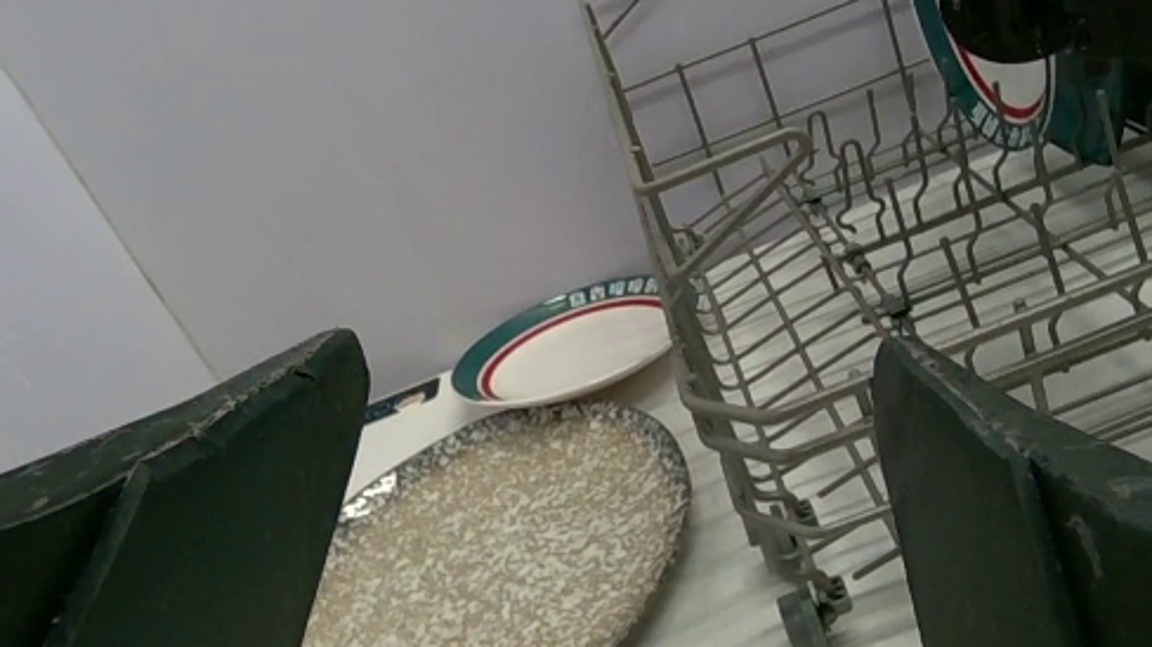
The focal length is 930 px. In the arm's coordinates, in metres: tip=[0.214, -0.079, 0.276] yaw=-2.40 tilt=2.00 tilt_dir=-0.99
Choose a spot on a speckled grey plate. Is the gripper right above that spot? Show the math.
Speckled grey plate: pixel (494, 565)
Where the gripper would land: below the picture
Offset right in the picture ≈ -0.192 m
Offset up in the picture ≈ 0.283 m
Picture right, in the arm's axes = (cos(yaw), sin(yaw)) = (cos(-2.40), sin(-2.40)) = (-0.737, -0.675)
Picture up, in the arm's axes = (-sin(yaw), cos(yaw)) = (0.675, -0.737)
Move = offset right · picture right + offset up · picture up = -0.192 · (-0.737, -0.675) + 0.283 · (0.675, -0.737) = (0.333, -0.079) m
Goal = tip + move = (0.214, -0.079) + (0.333, -0.079) = (0.547, -0.158) m
Length of the move = √(0.333² + (-0.079)²) = 0.342 m
Lined up (within 0.02 m)? 0.342 ≥ 0.02, so no
